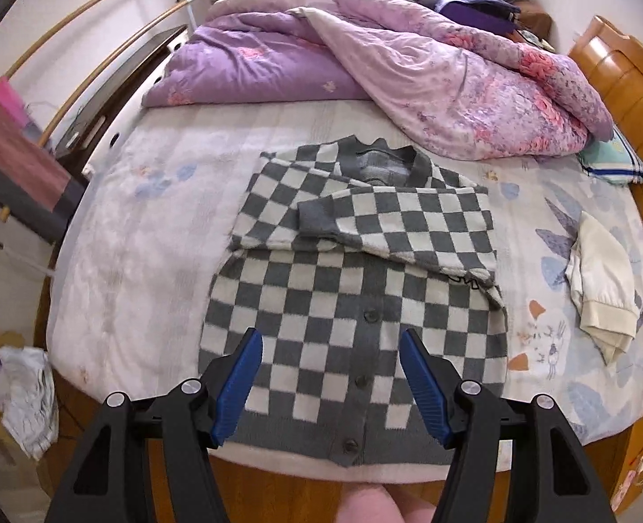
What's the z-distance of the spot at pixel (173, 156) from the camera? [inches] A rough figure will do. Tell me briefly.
It's roughly 25 inches from the lens.
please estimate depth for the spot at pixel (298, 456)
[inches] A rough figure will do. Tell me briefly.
15 inches or so.
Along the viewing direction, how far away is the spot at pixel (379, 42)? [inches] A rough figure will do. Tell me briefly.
Around 23 inches.
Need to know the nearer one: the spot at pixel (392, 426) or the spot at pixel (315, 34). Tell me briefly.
I'd say the spot at pixel (392, 426).
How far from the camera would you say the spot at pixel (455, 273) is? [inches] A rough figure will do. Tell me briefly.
The camera is 18 inches from the spot at pixel (455, 273).
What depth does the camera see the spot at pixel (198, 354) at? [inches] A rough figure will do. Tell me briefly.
Maybe 18 inches.
